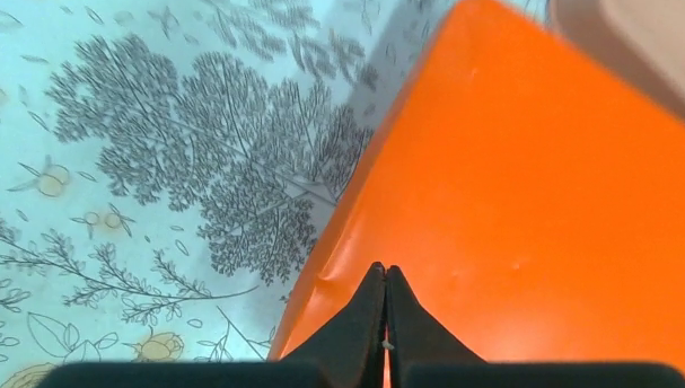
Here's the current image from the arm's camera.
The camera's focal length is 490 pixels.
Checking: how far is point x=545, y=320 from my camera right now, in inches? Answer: The depth is 8.1 in.
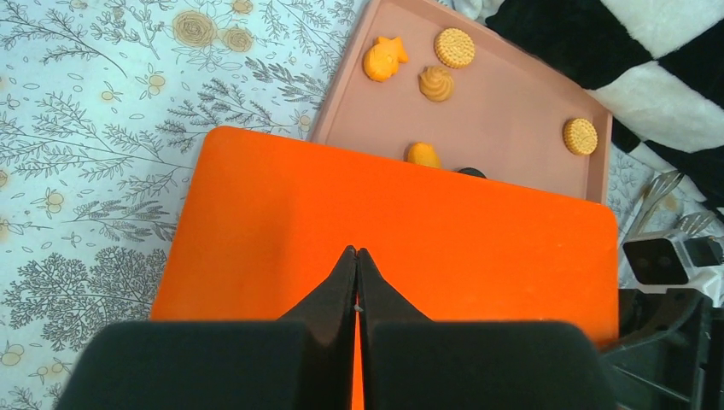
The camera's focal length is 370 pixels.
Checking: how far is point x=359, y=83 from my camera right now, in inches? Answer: The depth is 14.9 in.
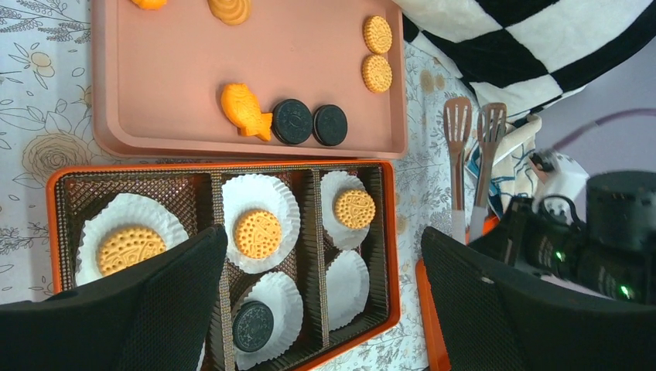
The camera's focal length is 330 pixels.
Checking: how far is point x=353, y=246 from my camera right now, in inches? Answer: The depth is 15.9 in.
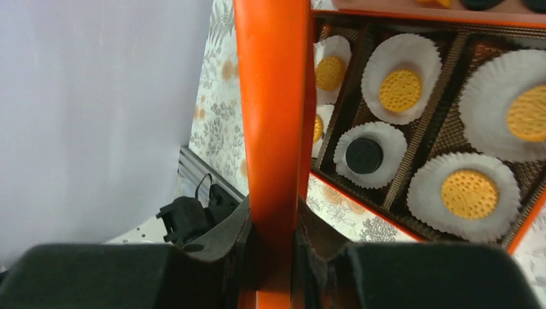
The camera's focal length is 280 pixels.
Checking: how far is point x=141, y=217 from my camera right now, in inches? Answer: The depth is 31.3 in.
